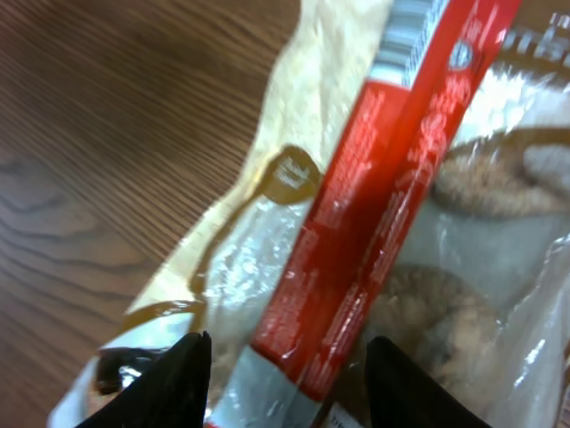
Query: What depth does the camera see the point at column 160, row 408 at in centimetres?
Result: 6.4
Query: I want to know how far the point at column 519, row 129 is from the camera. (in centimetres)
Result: 10.3
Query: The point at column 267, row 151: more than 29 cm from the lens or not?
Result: No.
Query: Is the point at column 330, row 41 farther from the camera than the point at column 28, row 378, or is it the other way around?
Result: point at column 28, row 378
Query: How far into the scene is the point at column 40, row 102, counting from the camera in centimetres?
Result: 20.4
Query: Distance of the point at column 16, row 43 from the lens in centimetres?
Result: 21.5
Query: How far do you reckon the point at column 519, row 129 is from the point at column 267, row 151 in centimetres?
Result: 8.4
